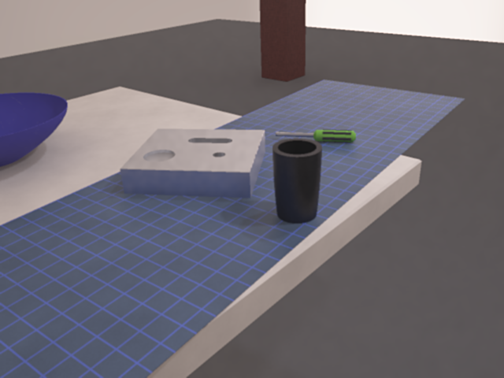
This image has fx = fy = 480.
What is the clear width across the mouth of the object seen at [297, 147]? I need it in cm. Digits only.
3.0
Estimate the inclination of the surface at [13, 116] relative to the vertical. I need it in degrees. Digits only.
50
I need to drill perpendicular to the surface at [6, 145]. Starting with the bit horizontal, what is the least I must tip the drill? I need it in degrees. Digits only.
38
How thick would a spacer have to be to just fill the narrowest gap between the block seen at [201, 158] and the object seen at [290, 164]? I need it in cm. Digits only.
3.0
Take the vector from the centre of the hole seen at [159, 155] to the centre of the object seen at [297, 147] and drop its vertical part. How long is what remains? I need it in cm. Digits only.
14.3
